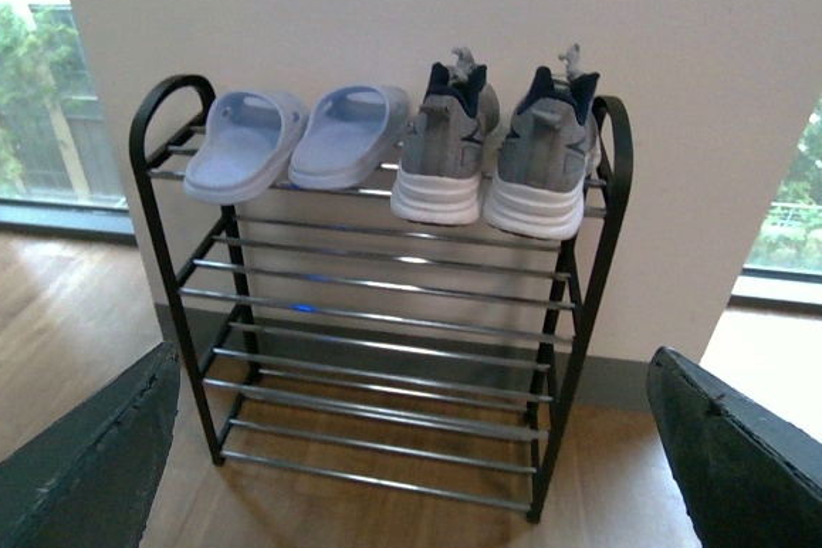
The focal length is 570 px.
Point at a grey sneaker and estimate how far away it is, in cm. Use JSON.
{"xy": [439, 178], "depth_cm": 46.3}
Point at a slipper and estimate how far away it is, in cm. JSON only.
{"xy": [256, 128], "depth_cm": 56.0}
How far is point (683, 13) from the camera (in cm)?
49.7
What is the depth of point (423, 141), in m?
0.462
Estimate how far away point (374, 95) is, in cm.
55.3
